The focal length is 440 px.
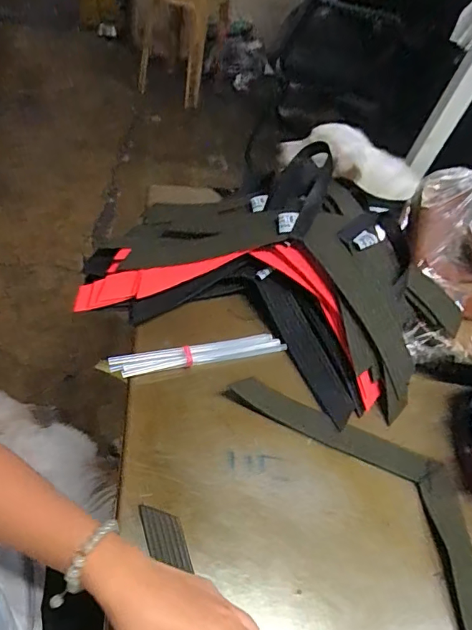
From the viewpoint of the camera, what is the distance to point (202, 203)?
65.2 cm

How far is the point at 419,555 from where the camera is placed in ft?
1.28

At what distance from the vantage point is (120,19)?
7.842 feet

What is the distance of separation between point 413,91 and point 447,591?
1948 mm

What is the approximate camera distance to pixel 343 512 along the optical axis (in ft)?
1.31

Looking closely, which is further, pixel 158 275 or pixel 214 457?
pixel 158 275

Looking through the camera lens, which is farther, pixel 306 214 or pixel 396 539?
pixel 306 214

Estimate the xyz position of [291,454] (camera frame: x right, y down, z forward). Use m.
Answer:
(0.050, 0.141, 0.422)

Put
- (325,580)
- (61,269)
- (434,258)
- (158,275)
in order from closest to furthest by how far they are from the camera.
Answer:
1. (325,580)
2. (158,275)
3. (434,258)
4. (61,269)

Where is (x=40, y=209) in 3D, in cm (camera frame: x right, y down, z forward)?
(-77.1, -38.6, 168.6)

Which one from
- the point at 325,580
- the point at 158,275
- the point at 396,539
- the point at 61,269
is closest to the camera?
the point at 325,580

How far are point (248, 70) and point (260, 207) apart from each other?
2.37 metres

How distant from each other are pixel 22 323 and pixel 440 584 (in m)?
1.29

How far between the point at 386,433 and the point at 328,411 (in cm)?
5.9

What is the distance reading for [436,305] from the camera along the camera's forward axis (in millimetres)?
525

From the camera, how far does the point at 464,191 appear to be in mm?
628

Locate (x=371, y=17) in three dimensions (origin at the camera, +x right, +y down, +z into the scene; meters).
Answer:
(0.455, -1.058, 2.070)

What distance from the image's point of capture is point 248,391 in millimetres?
455

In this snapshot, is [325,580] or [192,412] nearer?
[325,580]

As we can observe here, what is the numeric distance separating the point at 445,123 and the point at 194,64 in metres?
1.58

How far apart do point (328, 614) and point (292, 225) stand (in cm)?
37.3

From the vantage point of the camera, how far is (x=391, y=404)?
0.48 meters

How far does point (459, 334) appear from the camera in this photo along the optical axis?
51.2cm
